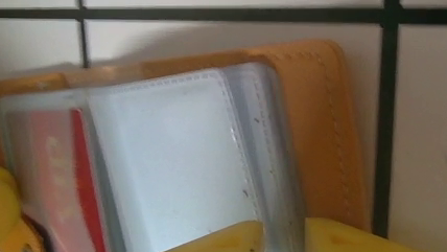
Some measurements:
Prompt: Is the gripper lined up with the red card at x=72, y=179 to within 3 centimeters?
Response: nope

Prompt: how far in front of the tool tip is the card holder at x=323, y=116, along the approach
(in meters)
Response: ~0.010 meters

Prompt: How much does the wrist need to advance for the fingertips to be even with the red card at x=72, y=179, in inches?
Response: ~1.3 inches

